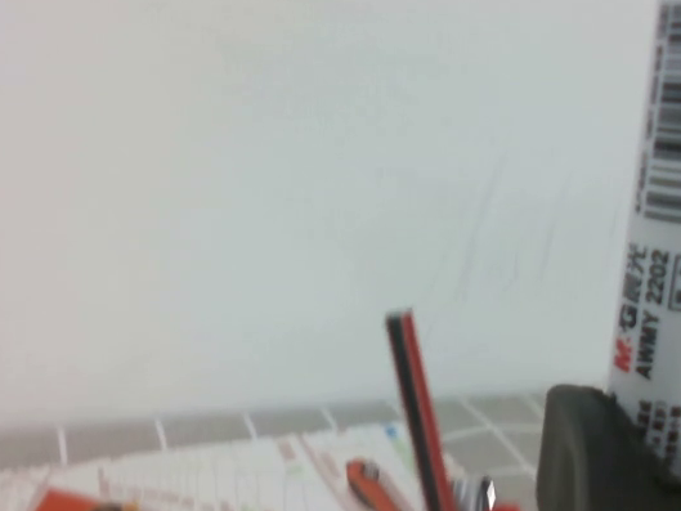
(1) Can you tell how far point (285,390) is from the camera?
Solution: 477mm.
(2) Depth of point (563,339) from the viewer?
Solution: 549mm.
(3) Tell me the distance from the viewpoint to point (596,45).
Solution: 463mm.
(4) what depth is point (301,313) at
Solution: 464mm.
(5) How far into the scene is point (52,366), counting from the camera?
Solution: 423mm.
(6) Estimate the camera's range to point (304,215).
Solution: 441mm.
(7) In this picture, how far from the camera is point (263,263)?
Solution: 444mm.
